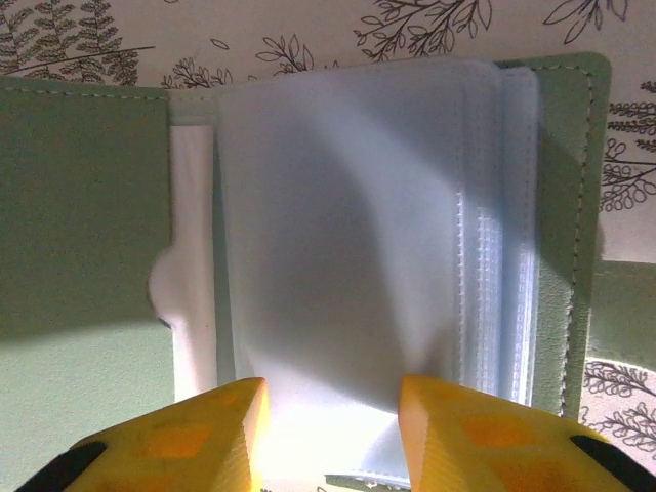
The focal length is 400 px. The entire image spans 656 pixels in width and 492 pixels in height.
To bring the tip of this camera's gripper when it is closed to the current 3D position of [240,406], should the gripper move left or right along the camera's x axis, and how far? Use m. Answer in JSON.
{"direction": "left", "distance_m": 0.018}

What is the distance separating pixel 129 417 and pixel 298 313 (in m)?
0.06

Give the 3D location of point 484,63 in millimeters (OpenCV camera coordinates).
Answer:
(31, -36, 79)

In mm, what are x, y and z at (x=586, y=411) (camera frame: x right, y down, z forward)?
(57, 37, 88)

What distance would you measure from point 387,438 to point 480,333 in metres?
0.04

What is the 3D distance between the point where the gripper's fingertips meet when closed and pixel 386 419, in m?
0.01

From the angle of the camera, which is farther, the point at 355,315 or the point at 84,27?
the point at 84,27

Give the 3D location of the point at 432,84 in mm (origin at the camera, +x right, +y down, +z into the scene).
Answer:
(20, -32, 79)

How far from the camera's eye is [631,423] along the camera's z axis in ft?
0.28

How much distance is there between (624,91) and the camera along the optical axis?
3.10 inches

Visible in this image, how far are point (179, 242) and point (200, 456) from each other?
59 millimetres

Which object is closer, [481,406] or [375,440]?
[481,406]

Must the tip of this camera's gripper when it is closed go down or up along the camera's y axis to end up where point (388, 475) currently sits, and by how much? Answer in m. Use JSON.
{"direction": "down", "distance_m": 0.022}

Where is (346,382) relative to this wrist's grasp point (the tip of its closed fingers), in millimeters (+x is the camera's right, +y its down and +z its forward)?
(3, -3, 3)

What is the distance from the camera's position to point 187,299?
0.11 m

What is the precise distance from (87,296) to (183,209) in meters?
0.03

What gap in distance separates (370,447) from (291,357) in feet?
0.10

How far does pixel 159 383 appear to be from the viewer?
10.8 centimetres

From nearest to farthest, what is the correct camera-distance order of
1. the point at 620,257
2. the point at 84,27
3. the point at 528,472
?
1. the point at 528,472
2. the point at 620,257
3. the point at 84,27

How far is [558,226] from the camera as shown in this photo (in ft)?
0.26

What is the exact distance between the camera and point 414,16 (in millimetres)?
89

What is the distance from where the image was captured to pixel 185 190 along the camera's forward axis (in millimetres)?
104

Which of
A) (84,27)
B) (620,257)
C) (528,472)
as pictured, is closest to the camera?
(528,472)

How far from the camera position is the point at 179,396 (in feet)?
0.36

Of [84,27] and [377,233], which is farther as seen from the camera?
[84,27]

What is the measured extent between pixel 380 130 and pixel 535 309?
49mm

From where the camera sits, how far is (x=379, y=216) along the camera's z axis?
87mm
